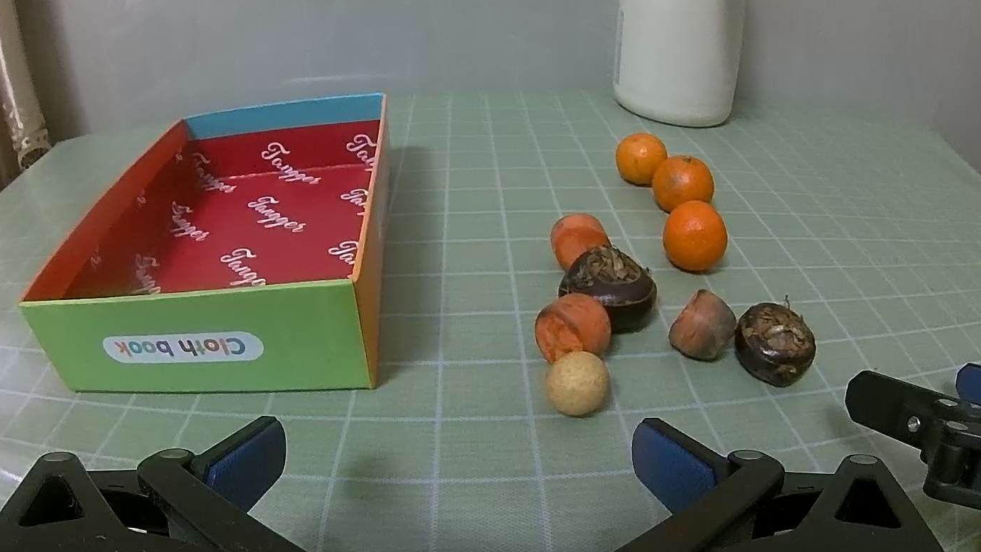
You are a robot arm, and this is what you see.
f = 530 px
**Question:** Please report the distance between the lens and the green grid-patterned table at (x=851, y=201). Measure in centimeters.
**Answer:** 35.4

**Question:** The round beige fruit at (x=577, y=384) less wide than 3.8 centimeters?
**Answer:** Yes

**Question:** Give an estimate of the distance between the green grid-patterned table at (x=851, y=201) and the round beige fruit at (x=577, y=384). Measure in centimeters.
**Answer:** 34.8

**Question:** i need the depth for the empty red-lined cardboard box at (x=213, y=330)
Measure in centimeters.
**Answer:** 19.1

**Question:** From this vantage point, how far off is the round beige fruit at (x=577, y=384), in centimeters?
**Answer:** 19.2

